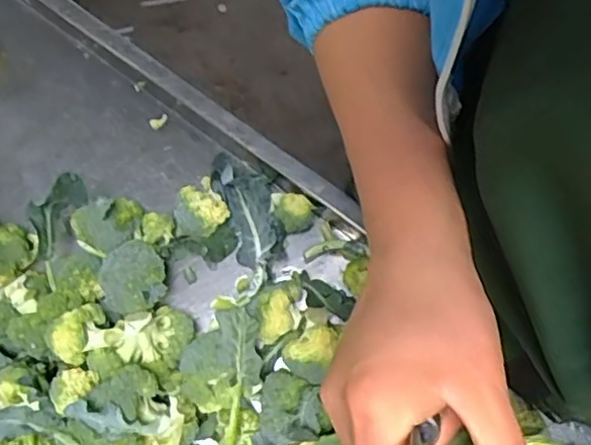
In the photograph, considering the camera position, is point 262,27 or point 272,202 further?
point 262,27

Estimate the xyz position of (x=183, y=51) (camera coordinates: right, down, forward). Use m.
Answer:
(-0.283, -0.431, 1.538)

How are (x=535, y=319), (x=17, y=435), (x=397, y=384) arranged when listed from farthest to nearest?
(x=17, y=435) > (x=535, y=319) > (x=397, y=384)

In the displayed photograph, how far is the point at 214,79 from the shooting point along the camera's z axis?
1.54m

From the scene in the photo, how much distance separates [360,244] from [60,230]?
28.6cm

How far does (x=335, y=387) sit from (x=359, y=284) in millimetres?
301

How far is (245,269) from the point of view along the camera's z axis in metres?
0.60

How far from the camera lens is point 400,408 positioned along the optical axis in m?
0.24

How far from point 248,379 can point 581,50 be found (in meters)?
0.39

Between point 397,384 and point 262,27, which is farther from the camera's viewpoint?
point 262,27

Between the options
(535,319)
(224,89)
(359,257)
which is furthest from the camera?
(224,89)

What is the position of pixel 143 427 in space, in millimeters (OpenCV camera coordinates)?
(-119, 160, 475)

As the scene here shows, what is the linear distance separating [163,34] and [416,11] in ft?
4.36

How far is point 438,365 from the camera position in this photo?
248mm

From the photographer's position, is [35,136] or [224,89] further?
[224,89]

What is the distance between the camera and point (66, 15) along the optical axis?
0.64 metres

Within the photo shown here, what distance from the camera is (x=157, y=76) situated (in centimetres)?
62.7

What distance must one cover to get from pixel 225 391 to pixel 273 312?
8.0 cm

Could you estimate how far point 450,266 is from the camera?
0.892 ft

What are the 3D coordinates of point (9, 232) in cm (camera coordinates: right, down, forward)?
(-27.0, 0.9, 56.9)

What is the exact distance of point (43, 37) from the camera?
0.68 metres

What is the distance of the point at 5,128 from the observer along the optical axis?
640 mm

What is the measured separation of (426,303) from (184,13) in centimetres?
146.1
